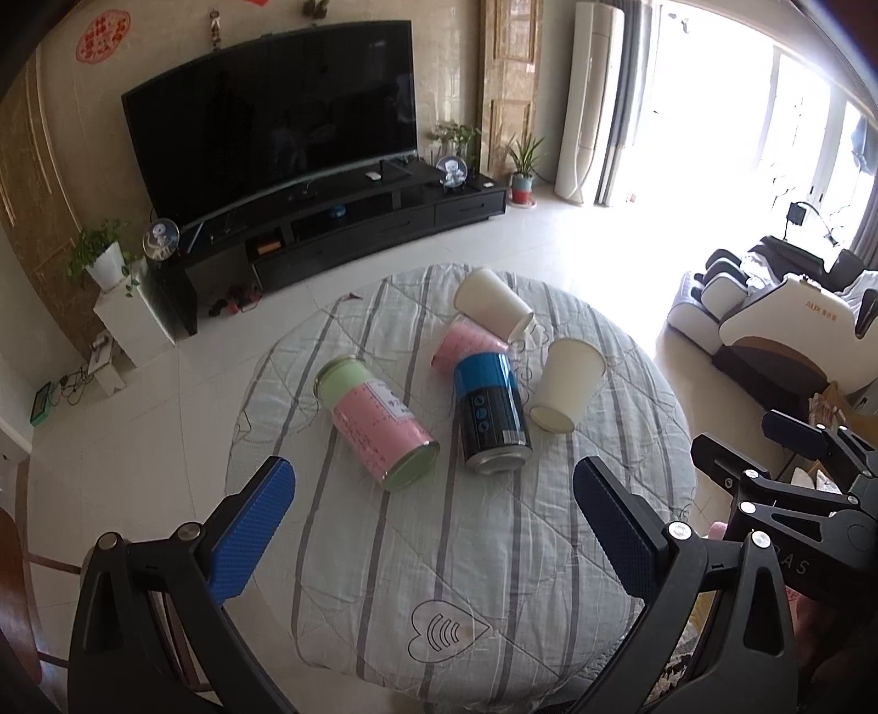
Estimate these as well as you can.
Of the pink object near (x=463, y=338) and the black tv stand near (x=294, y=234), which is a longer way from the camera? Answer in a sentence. The black tv stand lies farther out.
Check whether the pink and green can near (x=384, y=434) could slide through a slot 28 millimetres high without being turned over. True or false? false
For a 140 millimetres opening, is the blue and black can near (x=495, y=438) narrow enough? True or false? true
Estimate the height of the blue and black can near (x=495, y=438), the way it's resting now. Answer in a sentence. I'd say 57 millimetres.
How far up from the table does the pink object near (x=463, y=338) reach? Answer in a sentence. It's 60 millimetres tall.
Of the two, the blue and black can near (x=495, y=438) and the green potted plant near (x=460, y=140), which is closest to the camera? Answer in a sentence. The blue and black can is the nearer one.
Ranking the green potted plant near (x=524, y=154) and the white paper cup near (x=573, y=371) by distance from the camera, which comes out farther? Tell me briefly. The green potted plant.
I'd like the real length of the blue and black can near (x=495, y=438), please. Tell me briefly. Probably 122 millimetres.
